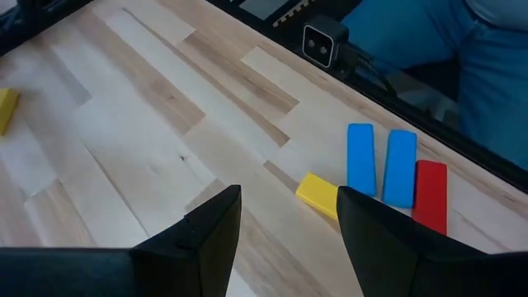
Under 38 centimetres from my fingertips to the red block at [430, 196]? Write 1 for yes and 0 for no. -> 1
left/right distance from the fingertips to the yellow block at [318, 194] -> right: 3.7 centimetres
How far is the yellow block at [318, 194] beyond where the jaws currently end, along the gripper axis? -> around 12.4 centimetres
